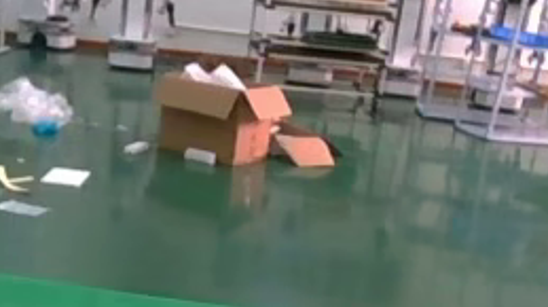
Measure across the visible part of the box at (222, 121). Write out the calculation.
Physical span ≈ 58.7 cm
Edge pixels: (162, 114), (271, 128)
Apparent span = √((271 − 162)² + (128 − 114)²) = 110 px
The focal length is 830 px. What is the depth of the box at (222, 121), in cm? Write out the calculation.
Depth = focal length × physical span ÷ apparent span = 830 × 58.7 ÷ 110 = 442.9 cm
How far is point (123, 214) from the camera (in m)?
3.498
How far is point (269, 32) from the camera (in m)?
6.114
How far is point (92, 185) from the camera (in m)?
3.810
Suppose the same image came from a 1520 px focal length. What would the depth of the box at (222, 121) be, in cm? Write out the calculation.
Depth = focal length × physical span ÷ apparent span = 1520 × 58.7 ÷ 110 = 811.1 cm
